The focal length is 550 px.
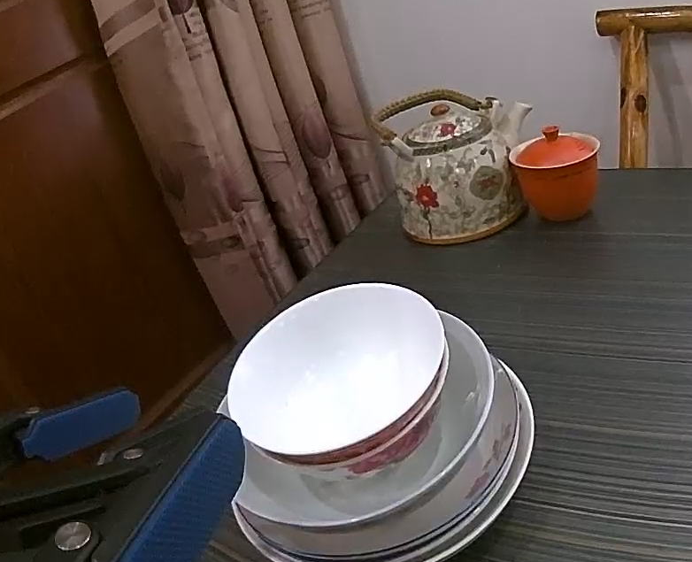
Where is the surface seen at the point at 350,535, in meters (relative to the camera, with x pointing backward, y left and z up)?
(-0.223, 0.002, -0.111)

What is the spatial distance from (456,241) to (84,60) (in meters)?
0.74

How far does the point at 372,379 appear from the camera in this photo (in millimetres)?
286

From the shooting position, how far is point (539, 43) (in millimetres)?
736

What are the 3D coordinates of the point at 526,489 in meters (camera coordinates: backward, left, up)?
(-0.275, -0.095, -0.117)

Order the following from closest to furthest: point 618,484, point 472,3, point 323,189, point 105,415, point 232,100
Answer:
point 105,415 < point 618,484 < point 472,3 < point 232,100 < point 323,189

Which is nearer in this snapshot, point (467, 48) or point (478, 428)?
point (478, 428)

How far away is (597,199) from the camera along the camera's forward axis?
51.4 cm

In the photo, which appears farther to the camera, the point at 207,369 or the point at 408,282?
the point at 207,369

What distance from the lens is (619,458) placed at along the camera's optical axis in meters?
0.27

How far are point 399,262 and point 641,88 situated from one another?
1.305ft

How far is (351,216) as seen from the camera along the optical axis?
41.81 inches

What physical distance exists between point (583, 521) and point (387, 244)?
1.252ft

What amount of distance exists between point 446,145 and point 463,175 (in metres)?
0.03

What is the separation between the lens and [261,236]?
3.058 ft

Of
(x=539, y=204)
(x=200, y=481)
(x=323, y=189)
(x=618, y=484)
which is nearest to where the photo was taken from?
(x=200, y=481)

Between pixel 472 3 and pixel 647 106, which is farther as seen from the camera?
pixel 472 3

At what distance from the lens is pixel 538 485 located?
27.4 centimetres

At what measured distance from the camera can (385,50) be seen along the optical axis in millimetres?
931

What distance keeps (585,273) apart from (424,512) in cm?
28.2

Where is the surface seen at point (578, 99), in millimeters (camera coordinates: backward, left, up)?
(-744, -345, 280)

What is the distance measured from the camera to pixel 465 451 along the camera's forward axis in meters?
0.21

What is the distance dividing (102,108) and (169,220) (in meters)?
0.25
